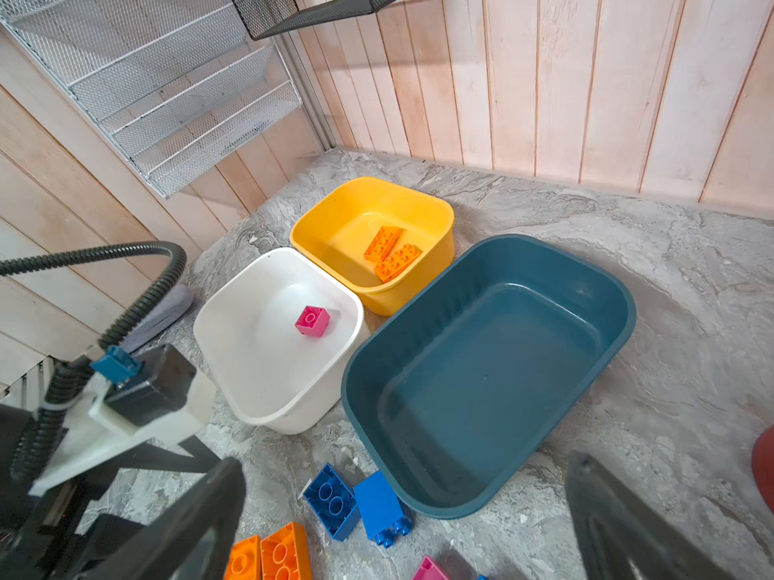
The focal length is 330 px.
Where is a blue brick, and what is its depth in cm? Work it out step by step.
Pixel: (330, 497)
Endpoints: (316, 477), (352, 529)
Span in pixels = sqrt((352 - 316)^2 + (529 - 477)^2) = 63 px
Physical span: about 5.3 cm
Depth = focal length * physical span / span in pixels = 330 * 5.3 / 63 = 27.8 cm
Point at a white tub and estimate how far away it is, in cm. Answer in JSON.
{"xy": [277, 369], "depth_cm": 42.4}
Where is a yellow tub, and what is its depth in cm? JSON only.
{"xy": [333, 235], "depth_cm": 55.7}
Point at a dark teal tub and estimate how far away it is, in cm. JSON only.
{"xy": [473, 371], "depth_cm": 33.4}
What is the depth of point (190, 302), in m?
0.570
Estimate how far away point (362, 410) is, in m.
0.307
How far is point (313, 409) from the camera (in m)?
0.333
